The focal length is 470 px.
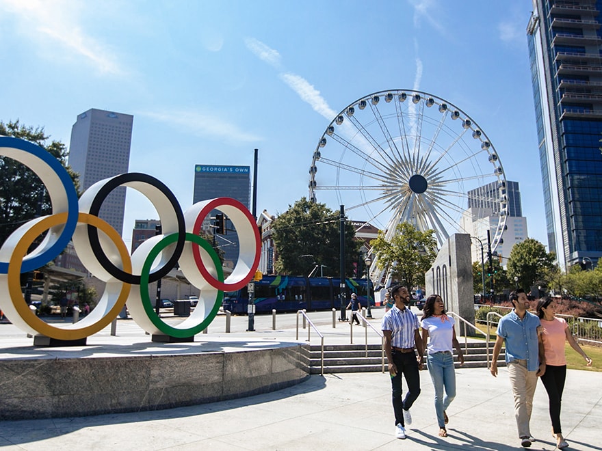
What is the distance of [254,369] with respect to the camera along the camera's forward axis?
797 cm

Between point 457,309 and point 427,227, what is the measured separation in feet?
78.0

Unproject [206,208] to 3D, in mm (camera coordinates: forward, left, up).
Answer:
(11269, 2248, 419)

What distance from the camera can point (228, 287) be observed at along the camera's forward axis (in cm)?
1145

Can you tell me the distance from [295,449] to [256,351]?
3.23 m

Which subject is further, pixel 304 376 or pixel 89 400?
pixel 304 376

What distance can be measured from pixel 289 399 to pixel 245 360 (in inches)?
37.6

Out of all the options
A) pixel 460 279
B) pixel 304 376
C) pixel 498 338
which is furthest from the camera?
pixel 460 279

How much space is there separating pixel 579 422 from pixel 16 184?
39.6 metres

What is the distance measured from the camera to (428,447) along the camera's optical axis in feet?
16.8

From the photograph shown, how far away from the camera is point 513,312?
571cm

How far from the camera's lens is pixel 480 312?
78.8 feet

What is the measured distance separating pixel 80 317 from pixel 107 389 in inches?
1179

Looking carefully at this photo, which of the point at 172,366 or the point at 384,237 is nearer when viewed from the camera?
the point at 172,366

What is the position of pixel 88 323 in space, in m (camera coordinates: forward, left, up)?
(9.25, 4.17, -1.93)

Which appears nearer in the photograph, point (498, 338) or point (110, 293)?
point (498, 338)

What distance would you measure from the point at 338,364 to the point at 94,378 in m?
5.99

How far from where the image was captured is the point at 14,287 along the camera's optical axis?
26.7 ft

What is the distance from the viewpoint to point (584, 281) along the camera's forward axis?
1276 inches

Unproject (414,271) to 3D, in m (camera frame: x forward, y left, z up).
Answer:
(35.64, -8.58, -3.49)

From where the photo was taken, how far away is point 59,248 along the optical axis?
881cm

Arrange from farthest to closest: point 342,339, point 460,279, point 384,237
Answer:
point 384,237 → point 460,279 → point 342,339

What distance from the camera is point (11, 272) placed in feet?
26.7
